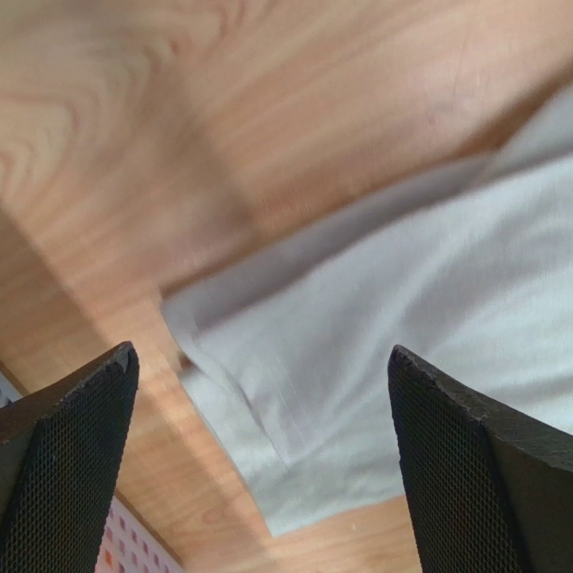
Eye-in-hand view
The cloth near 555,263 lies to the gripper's right.
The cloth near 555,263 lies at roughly 0.22 metres from the camera.
